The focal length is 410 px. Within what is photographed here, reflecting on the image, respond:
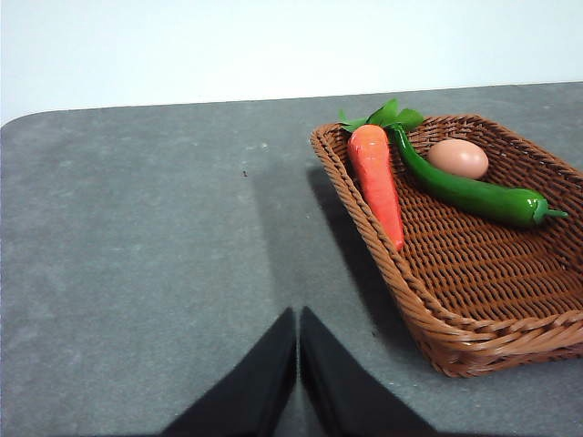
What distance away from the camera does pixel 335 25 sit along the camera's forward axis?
67.5 cm

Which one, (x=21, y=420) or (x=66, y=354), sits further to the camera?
(x=66, y=354)

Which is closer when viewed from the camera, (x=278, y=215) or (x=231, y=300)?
(x=231, y=300)

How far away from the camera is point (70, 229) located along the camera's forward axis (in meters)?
0.383

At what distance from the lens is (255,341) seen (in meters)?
0.272

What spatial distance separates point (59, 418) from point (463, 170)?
37.3 centimetres

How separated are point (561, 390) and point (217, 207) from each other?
31.4 cm

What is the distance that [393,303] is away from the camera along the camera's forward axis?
0.982 feet

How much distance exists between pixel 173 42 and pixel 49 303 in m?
0.482

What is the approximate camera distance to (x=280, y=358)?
89 mm

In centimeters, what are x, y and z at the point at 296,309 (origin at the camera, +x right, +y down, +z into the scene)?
(-0.1, 6.4, 29.4)

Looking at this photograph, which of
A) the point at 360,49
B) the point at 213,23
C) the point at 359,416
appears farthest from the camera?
the point at 360,49

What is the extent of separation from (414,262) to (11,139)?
56.7cm

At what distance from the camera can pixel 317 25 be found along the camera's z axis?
2.200 ft

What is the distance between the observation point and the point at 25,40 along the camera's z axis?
609 millimetres

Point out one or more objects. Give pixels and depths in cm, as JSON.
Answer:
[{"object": "pepper", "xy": [469, 192], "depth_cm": 36.4}, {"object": "egg", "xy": [457, 158], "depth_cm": 40.4}, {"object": "carrot", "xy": [377, 178], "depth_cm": 35.9}]

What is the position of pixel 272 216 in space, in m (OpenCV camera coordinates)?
(-0.025, -0.003, 0.401)

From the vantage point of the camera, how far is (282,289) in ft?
1.029
